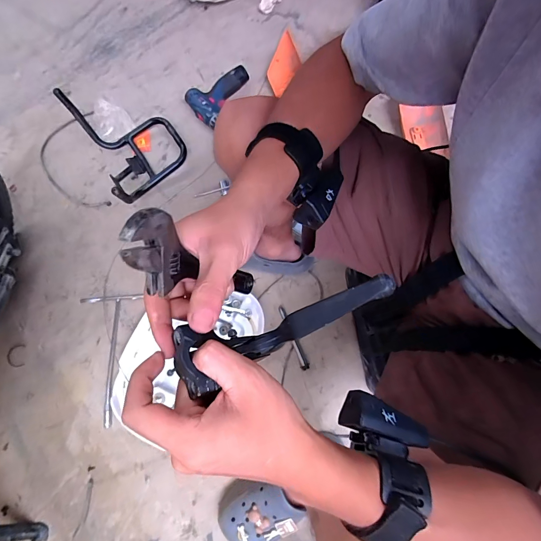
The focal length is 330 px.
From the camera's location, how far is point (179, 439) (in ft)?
0.617

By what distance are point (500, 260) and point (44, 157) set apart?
1.058 m

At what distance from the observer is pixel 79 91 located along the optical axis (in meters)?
0.965

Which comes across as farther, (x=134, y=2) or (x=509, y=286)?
(x=134, y=2)

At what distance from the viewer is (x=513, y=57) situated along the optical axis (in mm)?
219

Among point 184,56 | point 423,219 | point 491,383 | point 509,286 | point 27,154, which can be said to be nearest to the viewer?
point 509,286

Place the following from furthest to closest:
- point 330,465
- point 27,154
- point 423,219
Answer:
1. point 27,154
2. point 423,219
3. point 330,465

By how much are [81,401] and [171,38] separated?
1.072 m

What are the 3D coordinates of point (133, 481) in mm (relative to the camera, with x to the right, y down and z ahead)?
(-278, 427, 669)

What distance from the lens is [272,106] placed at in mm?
381

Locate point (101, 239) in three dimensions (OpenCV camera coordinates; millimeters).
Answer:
(-425, -77, 831)

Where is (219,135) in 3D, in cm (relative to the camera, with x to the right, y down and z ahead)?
(-6.1, -16.1, 39.3)

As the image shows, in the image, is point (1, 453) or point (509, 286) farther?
point (1, 453)

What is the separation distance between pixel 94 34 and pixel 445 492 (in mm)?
1398

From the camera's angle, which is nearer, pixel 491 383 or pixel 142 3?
pixel 491 383

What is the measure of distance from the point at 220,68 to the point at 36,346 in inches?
35.19

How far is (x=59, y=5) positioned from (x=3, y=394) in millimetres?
1163

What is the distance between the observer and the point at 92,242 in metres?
0.828

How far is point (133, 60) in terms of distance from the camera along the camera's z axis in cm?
101.6

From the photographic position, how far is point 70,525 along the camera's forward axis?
0.652 metres

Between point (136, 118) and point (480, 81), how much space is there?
919 mm

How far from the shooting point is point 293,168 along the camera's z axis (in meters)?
0.305

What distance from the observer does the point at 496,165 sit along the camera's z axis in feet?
0.848
